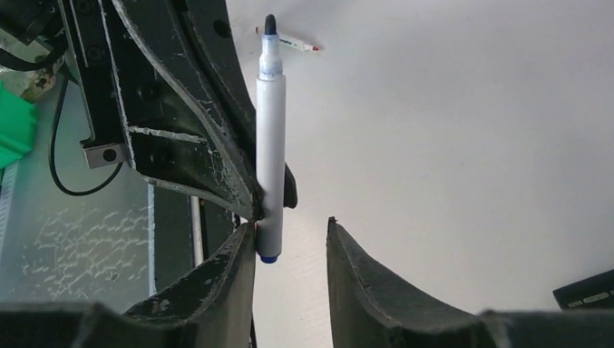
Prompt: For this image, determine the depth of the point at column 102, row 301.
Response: Approximately 47.1 centimetres

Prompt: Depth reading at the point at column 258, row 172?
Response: Approximately 12.8 centimetres

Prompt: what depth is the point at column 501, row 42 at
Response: Approximately 36.8 centimetres

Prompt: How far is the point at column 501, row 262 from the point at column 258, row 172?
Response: Approximately 24.5 centimetres

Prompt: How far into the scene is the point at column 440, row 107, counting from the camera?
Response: Approximately 37.0 centimetres

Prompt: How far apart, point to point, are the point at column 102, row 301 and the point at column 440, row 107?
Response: Approximately 44.8 centimetres

